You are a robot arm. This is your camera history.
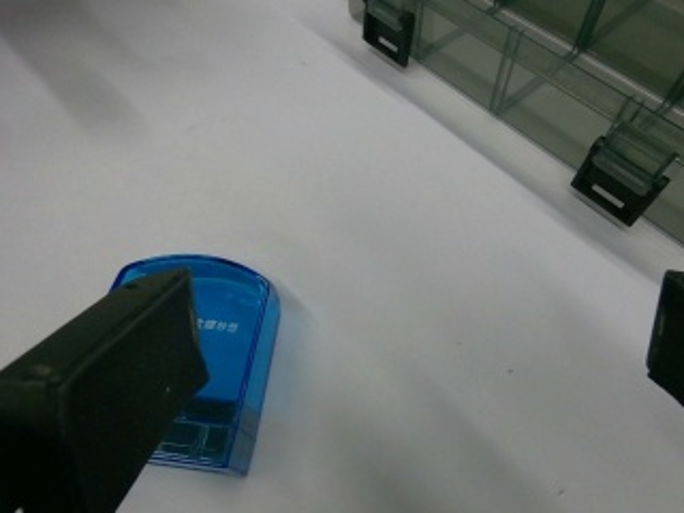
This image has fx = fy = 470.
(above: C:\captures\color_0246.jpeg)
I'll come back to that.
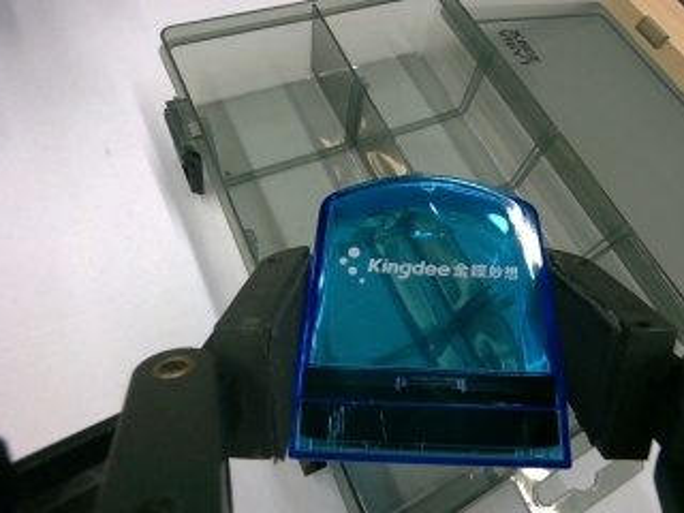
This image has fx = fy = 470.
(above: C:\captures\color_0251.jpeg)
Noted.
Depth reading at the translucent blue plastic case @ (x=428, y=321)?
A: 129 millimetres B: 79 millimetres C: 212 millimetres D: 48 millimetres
B
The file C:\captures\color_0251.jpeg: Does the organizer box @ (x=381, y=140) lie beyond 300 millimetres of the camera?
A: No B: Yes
A
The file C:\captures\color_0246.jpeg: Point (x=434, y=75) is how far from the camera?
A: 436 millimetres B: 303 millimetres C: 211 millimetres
C
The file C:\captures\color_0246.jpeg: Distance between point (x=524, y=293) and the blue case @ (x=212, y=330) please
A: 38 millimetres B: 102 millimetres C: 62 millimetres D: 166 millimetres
B
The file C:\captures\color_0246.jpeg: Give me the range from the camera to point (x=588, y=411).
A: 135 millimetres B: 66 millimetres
A
